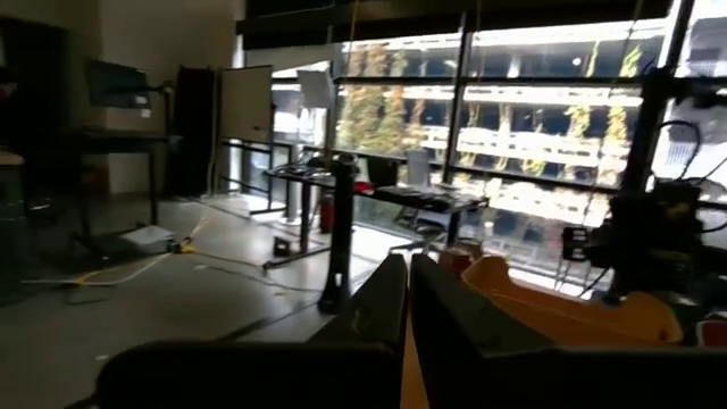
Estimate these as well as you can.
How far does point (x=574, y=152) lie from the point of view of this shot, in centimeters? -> approx. 316.5cm
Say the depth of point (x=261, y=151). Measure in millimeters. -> approx. 5050mm
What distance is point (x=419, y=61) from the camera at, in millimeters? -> approx. 3859mm
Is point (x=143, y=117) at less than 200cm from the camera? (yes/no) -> no
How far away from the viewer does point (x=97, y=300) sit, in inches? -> approx. 96.4in
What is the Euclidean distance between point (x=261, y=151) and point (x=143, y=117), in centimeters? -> approx. 145.9cm
